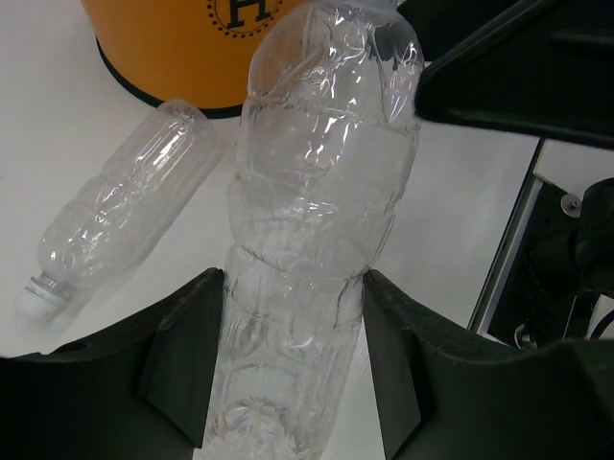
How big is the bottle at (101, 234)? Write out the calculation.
Physical size ≈ 24.0 cm
Edge pixels: (29, 314), (207, 120)
Apparent size = √((207 − 29)² + (314 − 120)²) = 263 px
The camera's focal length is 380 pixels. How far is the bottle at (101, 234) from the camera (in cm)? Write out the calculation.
Distance from the camera = focal length × physical size / apparent size = 380 × 24.0 / 263 = 34.7 cm
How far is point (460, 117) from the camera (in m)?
0.10
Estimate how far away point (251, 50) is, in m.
0.33
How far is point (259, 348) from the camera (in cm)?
14.7
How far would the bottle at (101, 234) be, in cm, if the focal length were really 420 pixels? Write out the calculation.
Distance from the camera = focal length × physical size / apparent size = 420 × 24.0 / 263 = 38.3 cm
